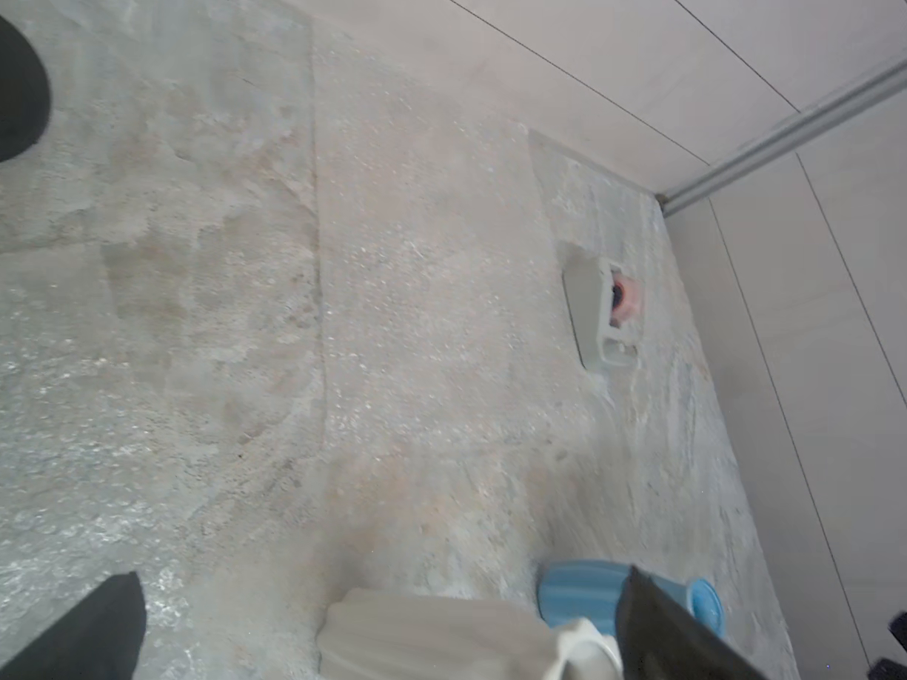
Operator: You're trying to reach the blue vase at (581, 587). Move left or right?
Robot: Right
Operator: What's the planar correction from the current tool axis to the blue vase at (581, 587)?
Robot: Right: 15.0 cm, down: 27.2 cm
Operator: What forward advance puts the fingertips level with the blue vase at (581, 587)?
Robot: 18.5 cm
